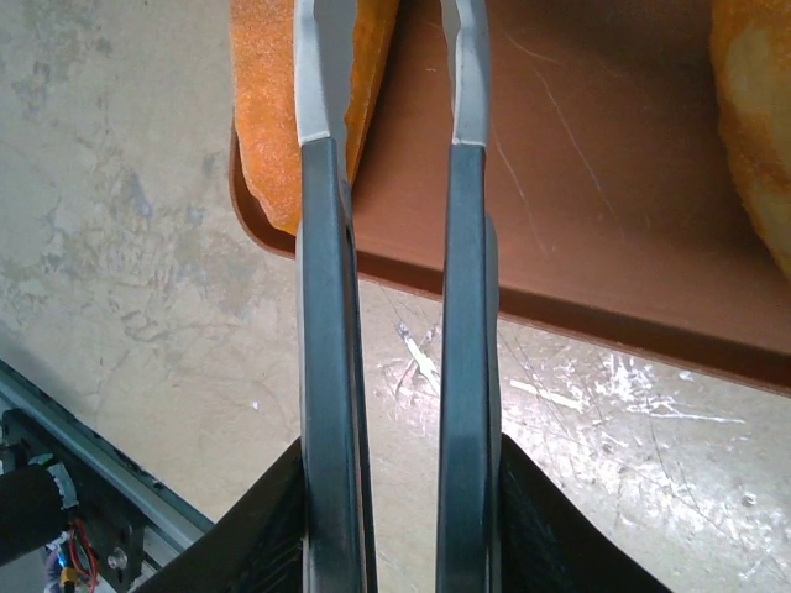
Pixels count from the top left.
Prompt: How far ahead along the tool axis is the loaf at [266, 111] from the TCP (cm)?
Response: 10.5 centimeters.

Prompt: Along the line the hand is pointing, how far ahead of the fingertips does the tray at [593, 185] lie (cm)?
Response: 8.9 centimeters.

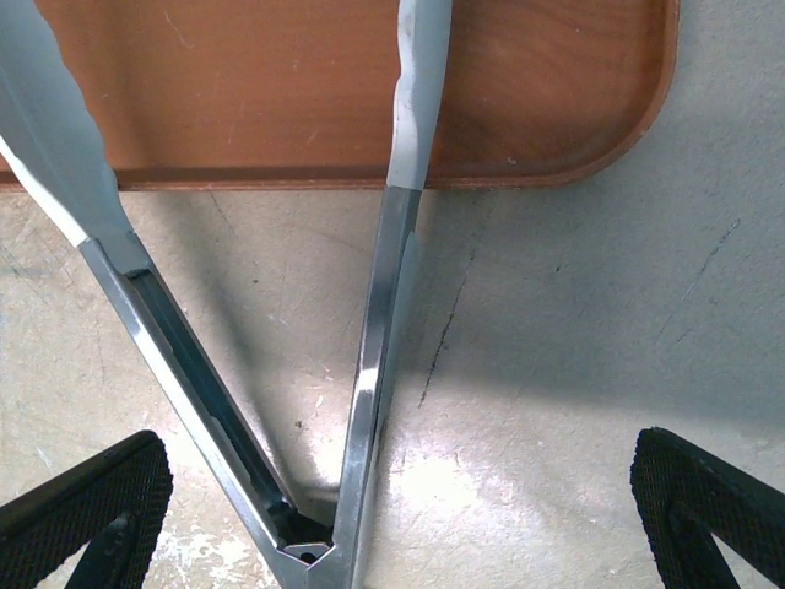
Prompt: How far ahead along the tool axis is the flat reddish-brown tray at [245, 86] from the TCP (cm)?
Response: 9.8 centimeters.

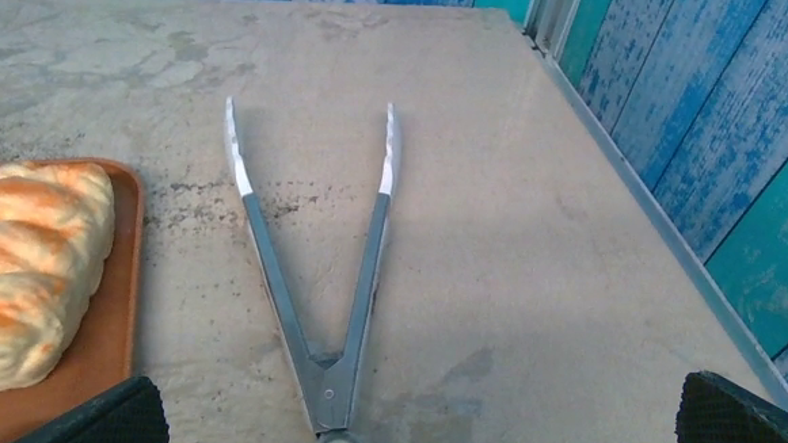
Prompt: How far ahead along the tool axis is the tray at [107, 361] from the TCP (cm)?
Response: 10.9 centimeters.

